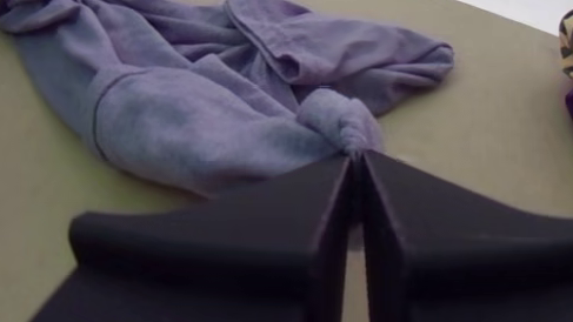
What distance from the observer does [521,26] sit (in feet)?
1.240

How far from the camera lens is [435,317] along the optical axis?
39 mm

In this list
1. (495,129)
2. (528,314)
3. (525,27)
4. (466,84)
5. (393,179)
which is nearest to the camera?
(528,314)

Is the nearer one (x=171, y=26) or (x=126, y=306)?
(x=126, y=306)

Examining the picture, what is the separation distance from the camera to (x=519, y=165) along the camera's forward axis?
26.8 centimetres

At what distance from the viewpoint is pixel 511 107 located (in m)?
0.304

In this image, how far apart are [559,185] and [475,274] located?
0.284 metres

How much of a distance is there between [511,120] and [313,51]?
17.4 cm

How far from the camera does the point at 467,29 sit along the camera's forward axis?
1.214ft

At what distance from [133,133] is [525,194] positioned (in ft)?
0.841

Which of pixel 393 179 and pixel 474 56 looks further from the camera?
pixel 474 56

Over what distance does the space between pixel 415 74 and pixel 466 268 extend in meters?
0.284

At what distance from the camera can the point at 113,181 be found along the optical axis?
259mm

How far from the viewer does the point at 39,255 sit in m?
0.222

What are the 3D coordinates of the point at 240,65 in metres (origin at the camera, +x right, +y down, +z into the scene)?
(-0.034, -0.067, 0.284)

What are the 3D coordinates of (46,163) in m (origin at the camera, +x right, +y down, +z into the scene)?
(-0.178, 0.014, 0.264)

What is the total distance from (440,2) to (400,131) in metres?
0.207

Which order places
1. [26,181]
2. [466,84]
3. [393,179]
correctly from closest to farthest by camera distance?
[393,179] → [26,181] → [466,84]

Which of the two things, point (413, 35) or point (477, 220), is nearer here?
point (477, 220)

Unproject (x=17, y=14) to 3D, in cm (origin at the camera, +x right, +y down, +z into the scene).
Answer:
(-27.3, -11.7, 31.5)

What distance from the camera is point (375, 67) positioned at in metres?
0.289

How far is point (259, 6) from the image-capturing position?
1.013ft

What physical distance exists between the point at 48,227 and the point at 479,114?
1.087ft
